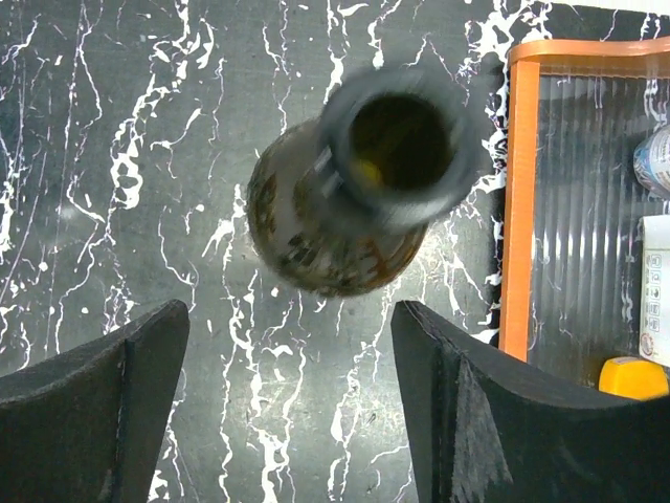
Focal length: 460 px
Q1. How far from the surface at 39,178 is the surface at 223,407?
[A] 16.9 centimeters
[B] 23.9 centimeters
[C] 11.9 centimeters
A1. [B] 23.9 centimeters

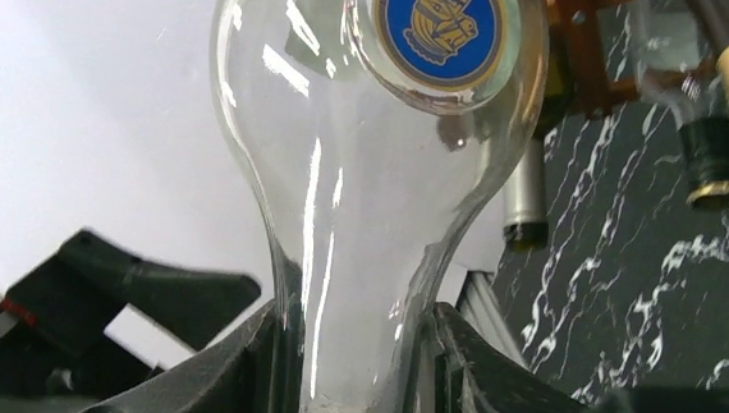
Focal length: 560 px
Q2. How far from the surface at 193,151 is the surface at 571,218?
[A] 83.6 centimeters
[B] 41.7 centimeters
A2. [B] 41.7 centimeters

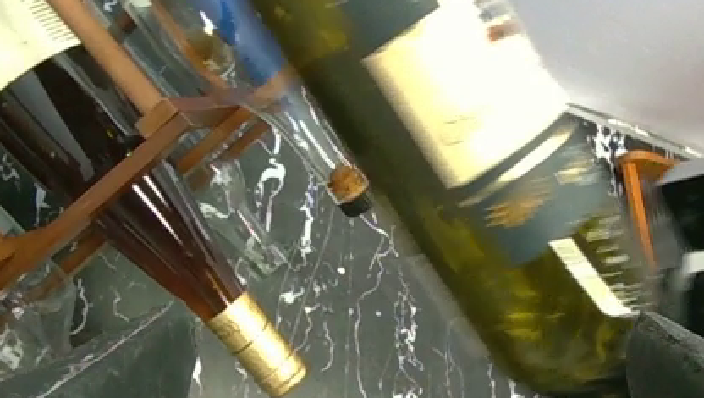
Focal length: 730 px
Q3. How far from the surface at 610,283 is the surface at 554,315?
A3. 2.2 centimeters.

